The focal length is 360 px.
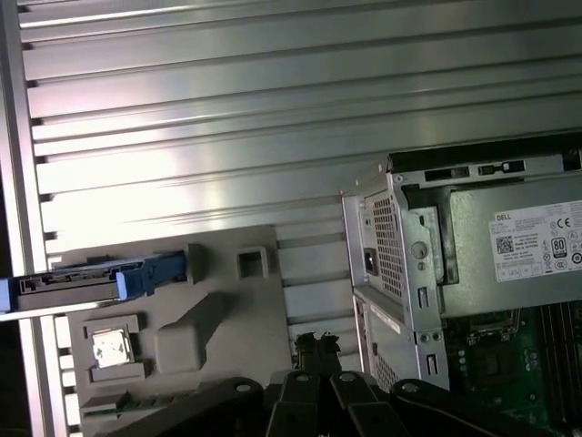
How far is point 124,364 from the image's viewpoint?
13.64 inches

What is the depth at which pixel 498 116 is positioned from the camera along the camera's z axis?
14.90 inches

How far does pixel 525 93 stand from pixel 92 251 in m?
0.48

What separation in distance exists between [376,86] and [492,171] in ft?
0.68

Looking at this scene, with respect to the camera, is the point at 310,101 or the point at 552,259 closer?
the point at 552,259

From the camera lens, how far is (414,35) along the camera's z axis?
0.38 m

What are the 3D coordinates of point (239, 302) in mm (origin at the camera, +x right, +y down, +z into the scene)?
(-51, 80, 361)

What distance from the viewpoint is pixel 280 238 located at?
370 mm

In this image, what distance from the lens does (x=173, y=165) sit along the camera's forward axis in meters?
0.37

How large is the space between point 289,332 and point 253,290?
0.06 meters

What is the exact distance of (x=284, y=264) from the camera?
36.9 centimetres

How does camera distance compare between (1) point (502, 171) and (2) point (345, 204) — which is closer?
(1) point (502, 171)

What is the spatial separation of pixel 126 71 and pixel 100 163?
9.9 centimetres

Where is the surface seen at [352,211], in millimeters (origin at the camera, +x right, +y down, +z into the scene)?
(62, -11, 361)

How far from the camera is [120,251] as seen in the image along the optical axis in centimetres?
36.2

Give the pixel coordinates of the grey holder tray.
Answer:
(214, 319)

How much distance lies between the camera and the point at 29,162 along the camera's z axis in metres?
0.36

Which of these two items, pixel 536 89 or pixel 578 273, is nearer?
pixel 578 273

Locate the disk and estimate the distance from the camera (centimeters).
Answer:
[77,285], 21.3 centimeters
